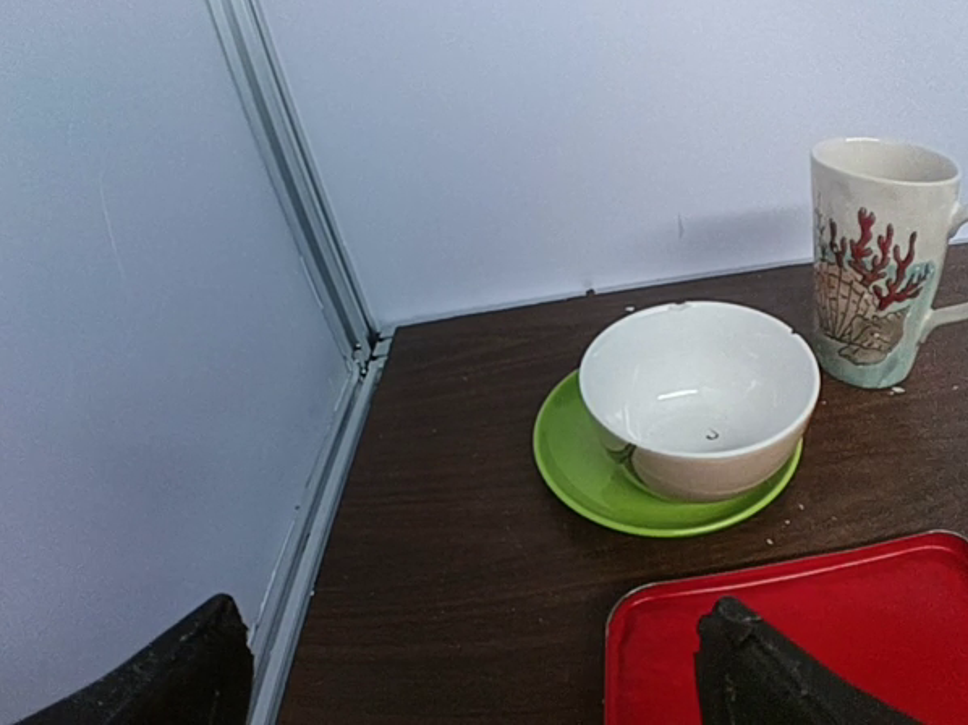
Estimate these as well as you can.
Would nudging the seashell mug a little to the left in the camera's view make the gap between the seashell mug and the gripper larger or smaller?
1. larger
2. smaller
2

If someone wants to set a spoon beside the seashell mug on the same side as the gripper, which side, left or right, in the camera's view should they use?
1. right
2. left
2

